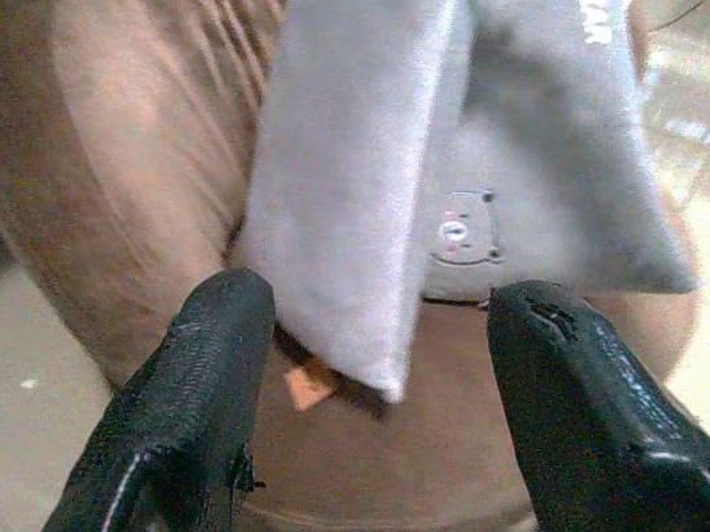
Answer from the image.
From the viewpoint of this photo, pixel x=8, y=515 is 86cm away.
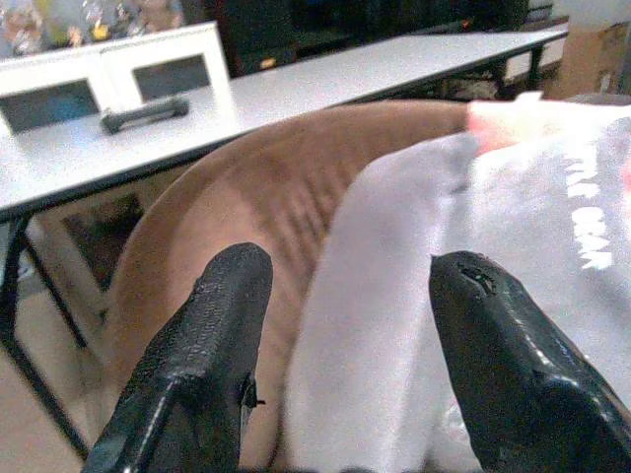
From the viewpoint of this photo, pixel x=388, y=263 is 43cm away.
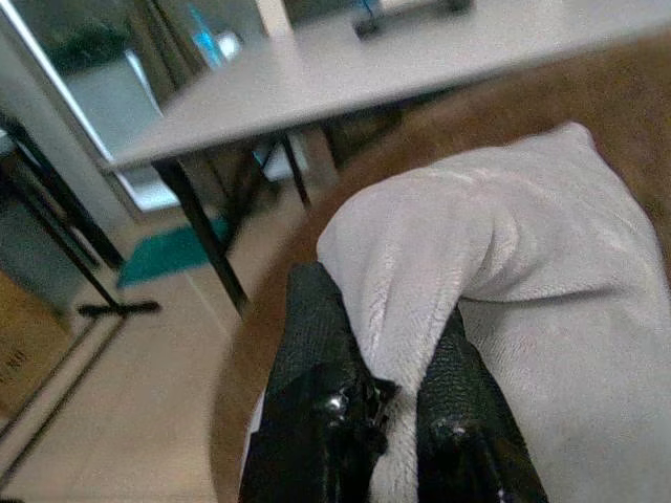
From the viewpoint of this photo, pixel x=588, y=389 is 10cm away.
